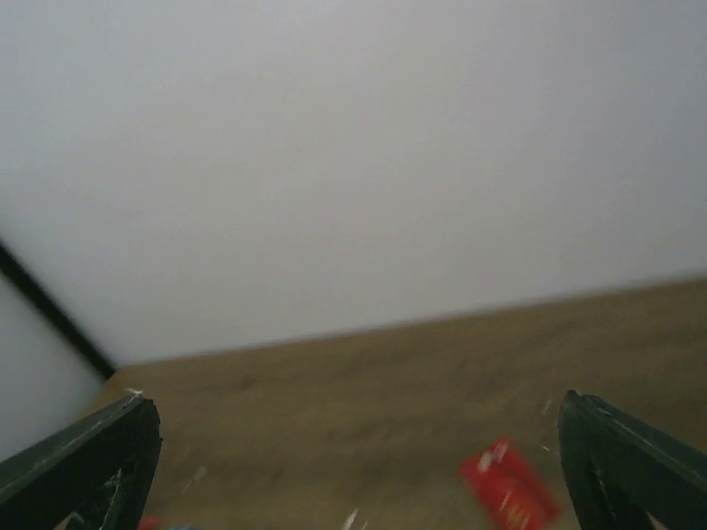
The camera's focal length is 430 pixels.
The distance between the camera and point column 678, row 221 comes out to 47.5cm.
Between point column 545, row 30 and point column 57, row 484, the one more in the foreground is point column 57, row 484.
Measured from the camera, point column 567, row 298 is 52.8cm away.
In the depth comparison of point column 351, row 348 and point column 433, row 389, the closer one is point column 433, row 389.
